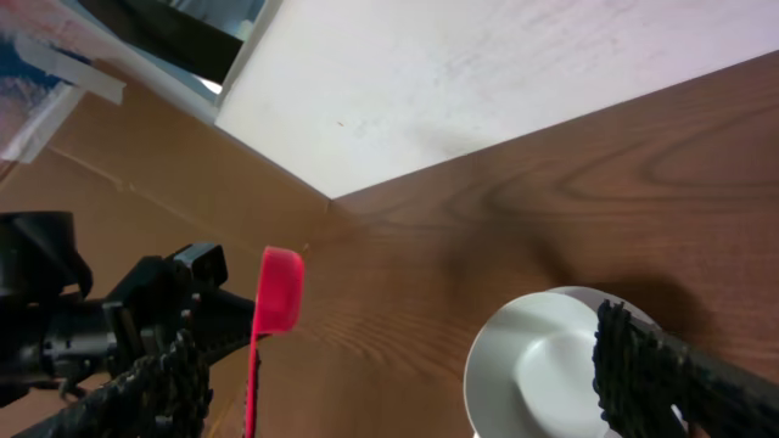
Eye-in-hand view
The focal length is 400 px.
Question: Which horizontal and vertical shift centers the end effector on the bowl near 549,377 (millimeters)?
Answer: For a straight-on approach to the bowl near 549,377, shift the end effector 126 mm right and 168 mm down.

Question: The distance from the gripper fingertips to the red scoop near 279,292 is what (millimeters)?
Answer: Measured from the fingertips, the red scoop near 279,292 is 196 mm away.

Question: fingertips to the bowl near 549,377, forward component along the approach axis only (millimeters)?
Answer: The fingertips would draw level with the bowl near 549,377 after a forward move of 154 mm.

